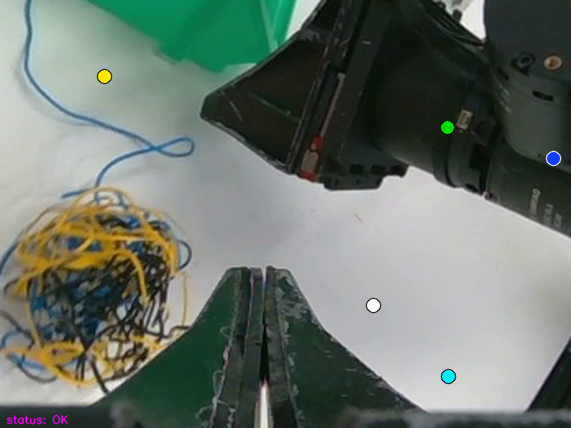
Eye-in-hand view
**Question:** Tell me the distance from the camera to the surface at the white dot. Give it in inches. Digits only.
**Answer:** 16.9

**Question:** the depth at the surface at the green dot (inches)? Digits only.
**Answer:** 11.1

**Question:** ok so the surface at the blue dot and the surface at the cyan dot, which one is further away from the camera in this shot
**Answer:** surface at the cyan dot

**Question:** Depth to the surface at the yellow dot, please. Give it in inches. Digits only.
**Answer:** 15.0

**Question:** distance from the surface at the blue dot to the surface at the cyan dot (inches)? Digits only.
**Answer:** 9.4

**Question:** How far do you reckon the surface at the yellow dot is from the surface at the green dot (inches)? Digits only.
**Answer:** 7.6

